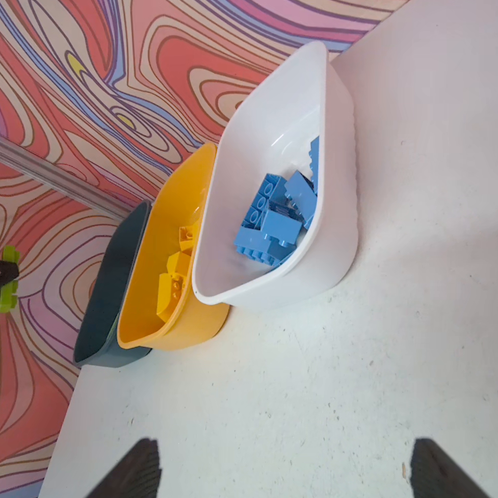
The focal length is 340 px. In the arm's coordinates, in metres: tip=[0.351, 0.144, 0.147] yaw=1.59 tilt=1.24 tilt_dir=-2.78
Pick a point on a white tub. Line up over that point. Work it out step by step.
White tub: pixel (301, 106)
Going straight down, the gripper lands at: (465, 487)
Offset right in the image ≈ -0.061 m
Offset up in the image ≈ 0.355 m
Image right, in the arm's axes = (cos(yaw), sin(yaw)) = (cos(1.59), sin(1.59)) = (-0.019, 1.000)
Image up, in the arm's axes = (-sin(yaw), cos(yaw)) = (-1.000, -0.019)
Move = offset right · image right + offset up · image up = -0.061 · (-0.019, 1.000) + 0.355 · (-1.000, -0.019) = (-0.354, -0.068) m
Goal = tip + move = (0.351, 0.144) + (-0.354, -0.068) = (-0.003, 0.076) m
Length of the move = √((-0.354)² + (-0.068)²) = 0.360 m
Lined up already (within 0.02 m)? 0.360 ≥ 0.02, so no
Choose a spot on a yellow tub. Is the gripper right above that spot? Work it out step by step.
Yellow tub: pixel (195, 321)
Going straight down, the gripper lands at: (465, 487)
Offset right in the image ≈ -0.207 m
Offset up in the image ≈ 0.147 m
Image right, in the arm's axes = (cos(yaw), sin(yaw)) = (cos(1.59), sin(1.59)) = (-0.019, 1.000)
Image up, in the arm's axes = (-sin(yaw), cos(yaw)) = (-1.000, -0.019)
Move = offset right · image right + offset up · image up = -0.207 · (-0.019, 1.000) + 0.147 · (-1.000, -0.019) = (-0.143, -0.210) m
Goal = tip + move = (0.351, 0.144) + (-0.143, -0.210) = (0.208, -0.066) m
Length of the move = √((-0.143)² + (-0.210)²) = 0.254 m
Lined up (within 0.02 m)? 0.254 ≥ 0.02, so no
